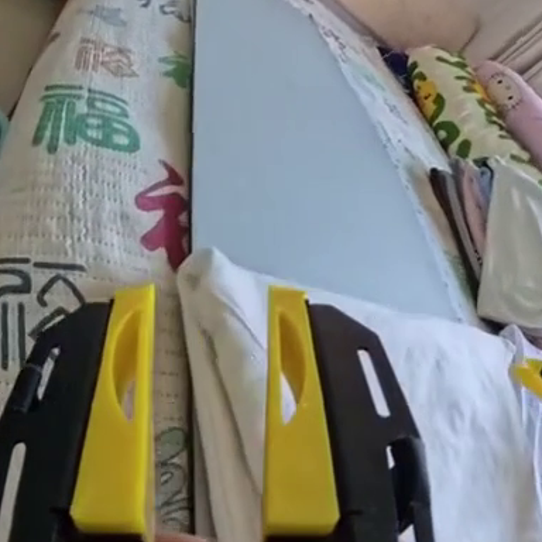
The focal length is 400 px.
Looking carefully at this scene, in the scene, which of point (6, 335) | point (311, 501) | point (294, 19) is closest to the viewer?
point (311, 501)

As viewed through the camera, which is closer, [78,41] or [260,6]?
[78,41]

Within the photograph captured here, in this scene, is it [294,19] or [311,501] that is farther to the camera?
[294,19]

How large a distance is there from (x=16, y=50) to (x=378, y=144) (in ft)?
3.517

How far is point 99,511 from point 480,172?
1.014 meters

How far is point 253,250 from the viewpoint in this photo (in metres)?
0.327

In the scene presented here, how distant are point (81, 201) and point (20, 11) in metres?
1.349

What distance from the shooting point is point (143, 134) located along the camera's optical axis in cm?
33.9

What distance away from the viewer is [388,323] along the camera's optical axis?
14.68 inches

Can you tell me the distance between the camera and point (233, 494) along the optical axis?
0.190 meters

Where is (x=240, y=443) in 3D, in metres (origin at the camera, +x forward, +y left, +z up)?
(0.210, 0.015, -0.097)

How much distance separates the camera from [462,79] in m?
1.612

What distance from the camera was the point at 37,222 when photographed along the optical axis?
0.232 meters

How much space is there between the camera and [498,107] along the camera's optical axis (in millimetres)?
1586

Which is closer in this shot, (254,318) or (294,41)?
(254,318)

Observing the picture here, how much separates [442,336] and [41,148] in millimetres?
449

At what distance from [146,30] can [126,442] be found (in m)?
0.568

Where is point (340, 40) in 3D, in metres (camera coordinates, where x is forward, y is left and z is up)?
(1.415, -0.300, 0.906)

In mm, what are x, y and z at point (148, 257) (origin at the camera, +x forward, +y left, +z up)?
(269, 86, 10)

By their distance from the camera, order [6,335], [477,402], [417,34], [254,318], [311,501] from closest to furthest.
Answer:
[311,501]
[6,335]
[254,318]
[477,402]
[417,34]

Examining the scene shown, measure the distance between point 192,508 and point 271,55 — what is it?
723 millimetres

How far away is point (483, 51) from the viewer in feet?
6.931

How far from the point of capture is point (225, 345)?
227mm
